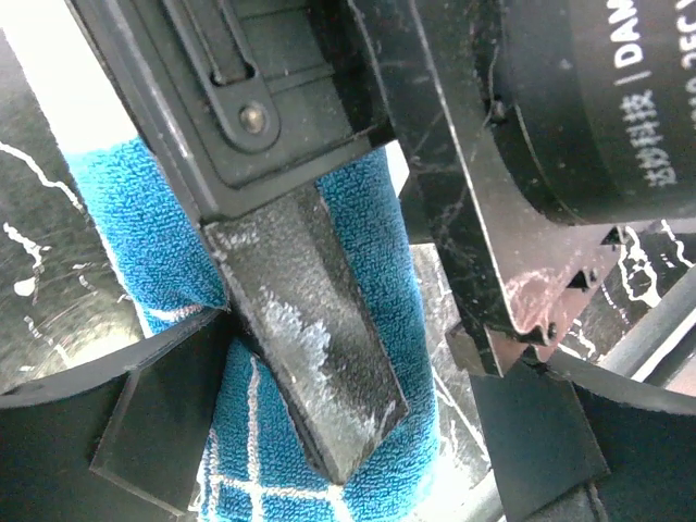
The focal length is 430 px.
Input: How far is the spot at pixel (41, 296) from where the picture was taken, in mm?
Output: 154 millimetres.
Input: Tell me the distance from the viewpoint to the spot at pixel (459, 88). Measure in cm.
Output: 6 centimetres.
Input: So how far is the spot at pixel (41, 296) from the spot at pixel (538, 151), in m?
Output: 0.17 metres.
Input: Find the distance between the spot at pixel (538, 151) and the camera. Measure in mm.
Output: 60 millimetres.
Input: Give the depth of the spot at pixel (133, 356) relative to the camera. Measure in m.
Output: 0.10 metres.
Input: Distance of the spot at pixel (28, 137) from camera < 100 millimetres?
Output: No.
